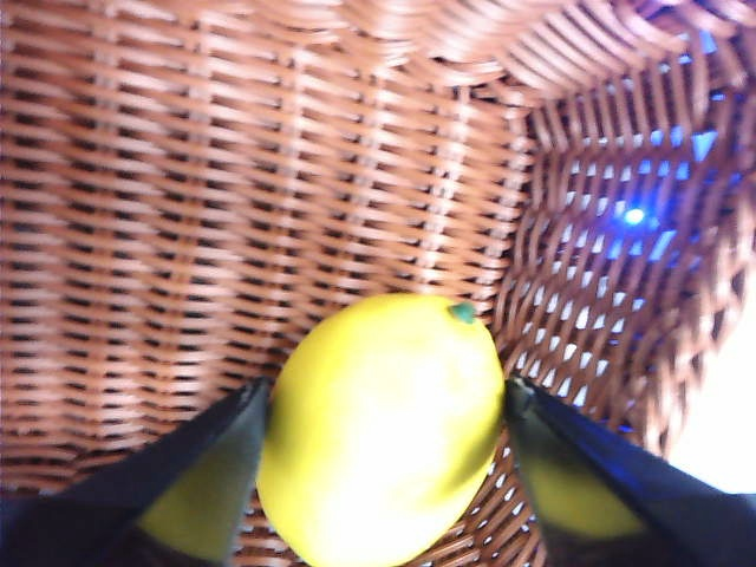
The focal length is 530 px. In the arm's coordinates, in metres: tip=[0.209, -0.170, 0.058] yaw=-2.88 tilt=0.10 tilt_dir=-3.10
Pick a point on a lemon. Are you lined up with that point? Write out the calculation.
Lemon: pixel (379, 427)
Where the gripper would land: (391, 413)
Offset right in the picture ≈ -0.003 m
Offset up in the picture ≈ 0.003 m
Picture right, in the arm's axes = (cos(yaw), sin(yaw)) = (cos(-2.88), sin(-2.88)) = (-0.966, -0.259)
Picture up, in the arm's axes = (-sin(yaw), cos(yaw)) = (0.259, -0.966)
Move = offset right * picture right + offset up * picture up = -0.003 * (-0.966, -0.259) + 0.003 * (0.259, -0.966) = (0.004, -0.002) m
Goal = tip + move = (0.209, -0.170) + (0.004, -0.002) = (0.213, -0.172) m
Length of the move = sqrt(0.004^2 + (-0.002)^2) = 0.004 m
Lined up (within 0.02 m)? 0.004 < 0.02, so yes
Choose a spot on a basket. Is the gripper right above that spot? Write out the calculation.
Basket: pixel (178, 202)
Where the gripper would land: (391, 413)
Offset right in the picture ≈ -0.051 m
Offset up in the picture ≈ 0.042 m
Picture right, in the arm's axes = (cos(yaw), sin(yaw)) = (cos(-2.88), sin(-2.88)) = (-0.966, -0.259)
Picture up, in the arm's axes = (-sin(yaw), cos(yaw)) = (0.259, -0.966)
Move = offset right * picture right + offset up * picture up = -0.051 * (-0.966, -0.259) + 0.042 * (0.259, -0.966) = (0.060, -0.027) m
Goal = tip + move = (0.209, -0.170) + (0.060, -0.027) = (0.269, -0.197) m
Length of the move = sqrt(0.060^2 + (-0.027)^2) = 0.066 m
Lined up (within 0.02 m)? 0.066 >= 0.02, so no
